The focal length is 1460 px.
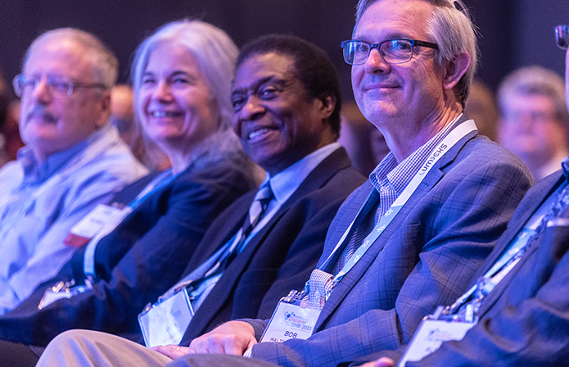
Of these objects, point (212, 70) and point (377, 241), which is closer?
point (377, 241)

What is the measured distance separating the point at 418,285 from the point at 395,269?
0.64 feet

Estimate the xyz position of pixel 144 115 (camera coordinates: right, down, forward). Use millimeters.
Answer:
(-646, -315, 6728)

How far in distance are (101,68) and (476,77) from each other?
6074mm

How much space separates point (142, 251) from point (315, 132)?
877 millimetres

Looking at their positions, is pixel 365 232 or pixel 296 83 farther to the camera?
pixel 296 83

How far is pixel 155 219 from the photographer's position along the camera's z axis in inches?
244

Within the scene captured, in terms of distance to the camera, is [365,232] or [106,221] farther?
[106,221]

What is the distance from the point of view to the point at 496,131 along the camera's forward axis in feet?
28.1

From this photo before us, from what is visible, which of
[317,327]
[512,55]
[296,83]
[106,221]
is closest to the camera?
[317,327]

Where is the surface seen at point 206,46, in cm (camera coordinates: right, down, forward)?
(-35, -62, 655)

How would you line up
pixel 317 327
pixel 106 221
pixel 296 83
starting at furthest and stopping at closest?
pixel 106 221
pixel 296 83
pixel 317 327

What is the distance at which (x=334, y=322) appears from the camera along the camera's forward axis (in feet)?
12.5

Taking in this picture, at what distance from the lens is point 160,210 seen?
6.19 metres

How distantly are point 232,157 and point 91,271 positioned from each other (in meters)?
0.77

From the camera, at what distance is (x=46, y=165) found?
25.1ft

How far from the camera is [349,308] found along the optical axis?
3.76 metres

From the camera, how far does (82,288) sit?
6.05 meters

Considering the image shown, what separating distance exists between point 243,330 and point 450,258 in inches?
35.7

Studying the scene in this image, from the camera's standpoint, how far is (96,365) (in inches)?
142

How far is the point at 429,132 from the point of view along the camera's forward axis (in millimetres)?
4266

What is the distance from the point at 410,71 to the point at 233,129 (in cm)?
173

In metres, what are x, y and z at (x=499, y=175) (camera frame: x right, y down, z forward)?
(0.55, -0.02, 3.69)
